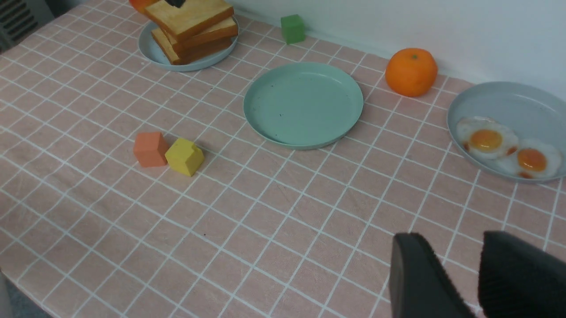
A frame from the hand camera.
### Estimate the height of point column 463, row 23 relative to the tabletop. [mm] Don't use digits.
ninety-four millimetres

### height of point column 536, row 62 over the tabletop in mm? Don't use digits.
sixty-one millimetres

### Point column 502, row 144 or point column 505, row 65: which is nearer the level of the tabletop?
point column 502, row 144

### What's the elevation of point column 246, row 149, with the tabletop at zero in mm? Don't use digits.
zero millimetres

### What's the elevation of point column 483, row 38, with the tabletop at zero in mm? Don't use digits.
seventy-eight millimetres

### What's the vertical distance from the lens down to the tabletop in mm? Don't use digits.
four hundred forty-nine millimetres

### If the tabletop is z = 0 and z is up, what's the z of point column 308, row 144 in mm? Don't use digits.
seventeen millimetres

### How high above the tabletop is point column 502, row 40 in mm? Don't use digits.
eighty-two millimetres

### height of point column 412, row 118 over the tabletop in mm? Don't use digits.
zero millimetres

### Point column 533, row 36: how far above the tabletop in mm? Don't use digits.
one hundred millimetres

